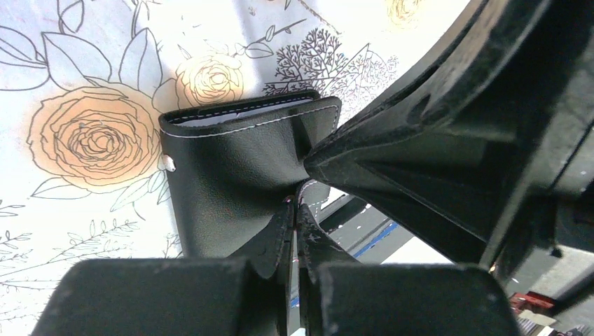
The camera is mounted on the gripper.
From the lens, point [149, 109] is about 10.4 cm away.
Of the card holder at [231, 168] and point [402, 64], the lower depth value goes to the card holder at [231, 168].
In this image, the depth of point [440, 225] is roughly 10.5 cm.
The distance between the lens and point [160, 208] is 13.0 cm.
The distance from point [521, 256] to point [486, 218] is 2.2 cm.
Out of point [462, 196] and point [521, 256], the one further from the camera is point [462, 196].
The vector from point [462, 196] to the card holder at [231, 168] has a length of 8.1 cm.
